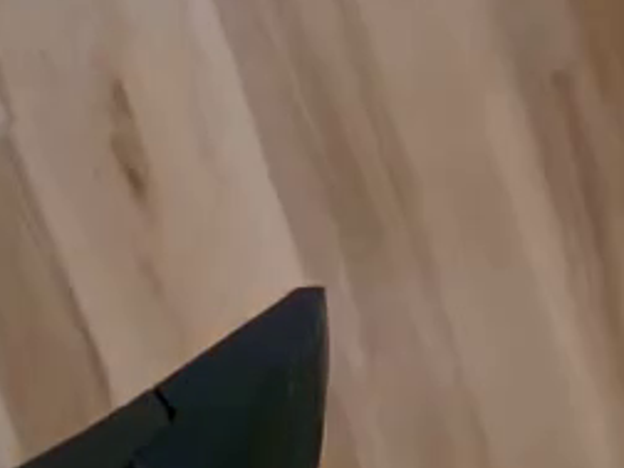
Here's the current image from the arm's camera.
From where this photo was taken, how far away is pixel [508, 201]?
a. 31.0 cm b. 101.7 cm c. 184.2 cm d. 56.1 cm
a.

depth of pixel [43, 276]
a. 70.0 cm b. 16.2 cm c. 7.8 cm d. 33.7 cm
d.

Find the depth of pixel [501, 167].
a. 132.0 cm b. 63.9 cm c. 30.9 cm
c.

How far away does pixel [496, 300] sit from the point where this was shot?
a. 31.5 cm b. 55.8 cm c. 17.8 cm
a.

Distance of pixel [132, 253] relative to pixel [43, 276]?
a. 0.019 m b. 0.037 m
b.

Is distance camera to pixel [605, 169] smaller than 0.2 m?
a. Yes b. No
b.

